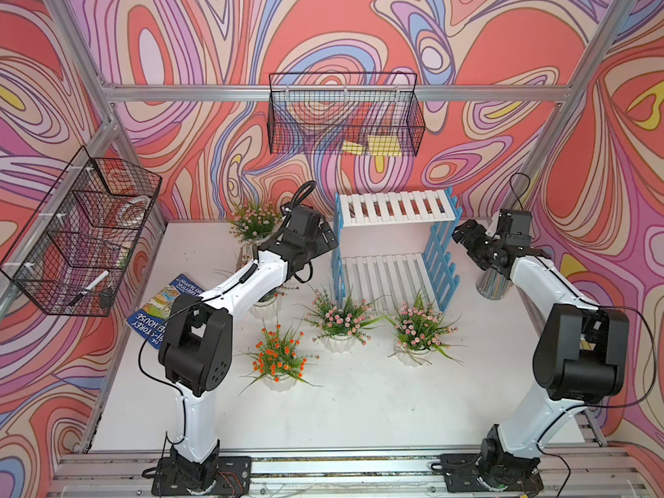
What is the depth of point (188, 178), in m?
1.132
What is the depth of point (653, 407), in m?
0.719
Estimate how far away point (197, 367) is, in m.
0.509
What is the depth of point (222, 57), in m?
0.872
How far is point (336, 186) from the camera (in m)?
1.169
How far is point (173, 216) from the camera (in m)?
1.251
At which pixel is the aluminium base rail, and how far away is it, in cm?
(621, 494), 73.0 cm
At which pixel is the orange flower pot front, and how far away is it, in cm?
(275, 363), 75.2 cm
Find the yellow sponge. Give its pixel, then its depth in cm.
(376, 148), 85.0 cm
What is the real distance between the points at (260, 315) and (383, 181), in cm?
58.2
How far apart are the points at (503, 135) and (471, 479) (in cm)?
89.4
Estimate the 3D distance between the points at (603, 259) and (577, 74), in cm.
46.5
